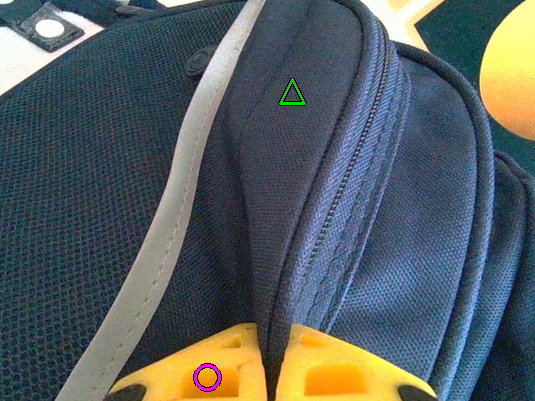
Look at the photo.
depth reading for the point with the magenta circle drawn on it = 0.07m
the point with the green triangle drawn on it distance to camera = 0.10m
